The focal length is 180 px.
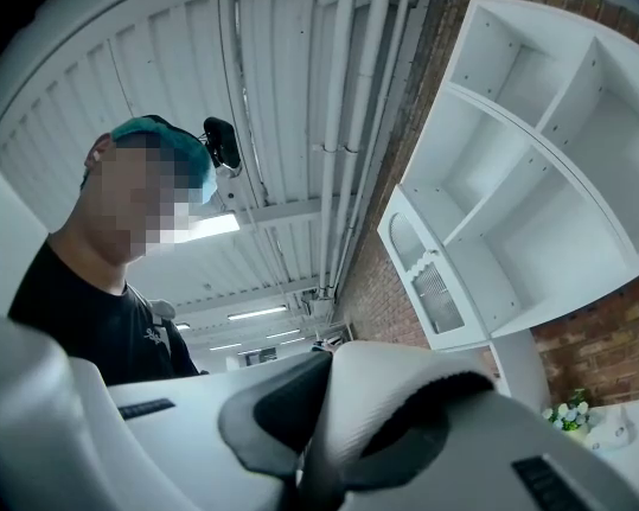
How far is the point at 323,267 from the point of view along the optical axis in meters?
2.480

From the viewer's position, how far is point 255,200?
71.38 inches

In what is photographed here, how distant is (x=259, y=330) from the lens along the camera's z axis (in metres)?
4.417

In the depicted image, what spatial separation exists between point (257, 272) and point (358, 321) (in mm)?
1872

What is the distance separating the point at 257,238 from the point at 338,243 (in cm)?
104.3

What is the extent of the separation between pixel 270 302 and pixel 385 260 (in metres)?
2.883

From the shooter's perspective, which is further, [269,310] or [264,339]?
[264,339]

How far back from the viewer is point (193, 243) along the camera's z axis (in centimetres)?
209.5

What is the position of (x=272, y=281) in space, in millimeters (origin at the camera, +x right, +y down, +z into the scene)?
(-910, 491, 3390)

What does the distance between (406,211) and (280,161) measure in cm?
129.8

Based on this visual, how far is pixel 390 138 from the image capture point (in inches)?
43.19

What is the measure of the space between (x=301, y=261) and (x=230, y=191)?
65.88 inches

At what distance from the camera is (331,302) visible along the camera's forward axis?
13.309 feet

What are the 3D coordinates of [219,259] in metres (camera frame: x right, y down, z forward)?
(-1.445, 0.040, 2.480)

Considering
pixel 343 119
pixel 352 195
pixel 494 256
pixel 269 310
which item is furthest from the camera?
pixel 269 310

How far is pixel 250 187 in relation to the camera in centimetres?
166.6

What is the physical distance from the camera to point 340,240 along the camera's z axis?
2.035 metres

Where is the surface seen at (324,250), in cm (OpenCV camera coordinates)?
(5.4, -5.7, 211.8)

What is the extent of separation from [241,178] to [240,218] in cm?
39.2

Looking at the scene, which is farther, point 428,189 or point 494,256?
point 428,189

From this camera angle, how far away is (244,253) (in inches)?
98.72

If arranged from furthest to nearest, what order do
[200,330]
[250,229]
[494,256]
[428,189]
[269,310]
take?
[200,330]
[269,310]
[250,229]
[428,189]
[494,256]

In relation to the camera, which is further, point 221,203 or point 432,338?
point 221,203
